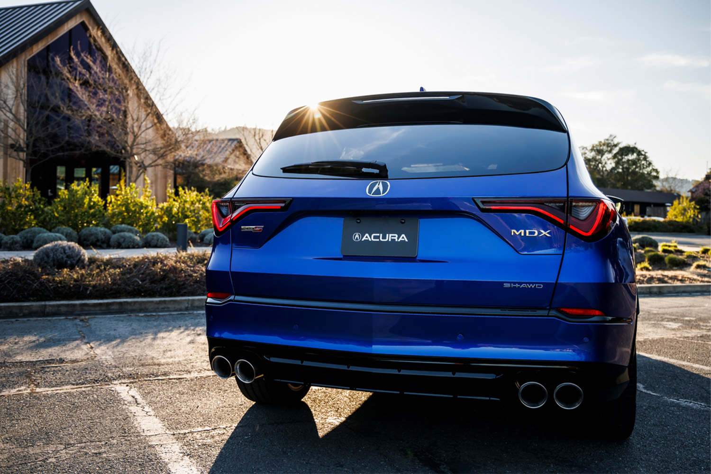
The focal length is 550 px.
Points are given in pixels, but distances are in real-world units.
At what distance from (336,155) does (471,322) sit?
3.60 ft

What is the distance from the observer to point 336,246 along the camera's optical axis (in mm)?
2520

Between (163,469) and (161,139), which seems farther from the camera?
(161,139)

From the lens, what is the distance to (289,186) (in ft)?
8.84

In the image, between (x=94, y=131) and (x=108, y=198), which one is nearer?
(x=108, y=198)

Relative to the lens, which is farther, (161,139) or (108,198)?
(161,139)

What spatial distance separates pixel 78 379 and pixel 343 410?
2.02 m

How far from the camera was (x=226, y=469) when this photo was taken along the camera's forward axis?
8.61 ft

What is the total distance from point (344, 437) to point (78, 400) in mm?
1831

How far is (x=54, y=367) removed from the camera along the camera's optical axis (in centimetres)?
426

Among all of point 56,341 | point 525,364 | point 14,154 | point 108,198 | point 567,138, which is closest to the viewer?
point 525,364

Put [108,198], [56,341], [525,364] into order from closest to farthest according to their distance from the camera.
[525,364], [56,341], [108,198]

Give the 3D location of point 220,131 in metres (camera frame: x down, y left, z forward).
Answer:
(-6.34, 8.10, 32.75)

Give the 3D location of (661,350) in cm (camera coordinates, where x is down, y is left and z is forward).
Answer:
(114, -307, 546)

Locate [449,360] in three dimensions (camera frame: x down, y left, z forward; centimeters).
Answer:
(52, -40, 232)

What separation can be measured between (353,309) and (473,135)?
3.40ft

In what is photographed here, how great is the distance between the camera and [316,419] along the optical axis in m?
3.31

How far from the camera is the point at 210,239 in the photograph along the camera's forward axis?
14570mm

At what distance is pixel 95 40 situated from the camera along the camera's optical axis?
943 inches

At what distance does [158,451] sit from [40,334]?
324cm

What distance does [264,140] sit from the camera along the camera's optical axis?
34.7 metres

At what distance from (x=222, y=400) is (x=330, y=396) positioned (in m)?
0.73

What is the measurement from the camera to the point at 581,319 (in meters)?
2.25
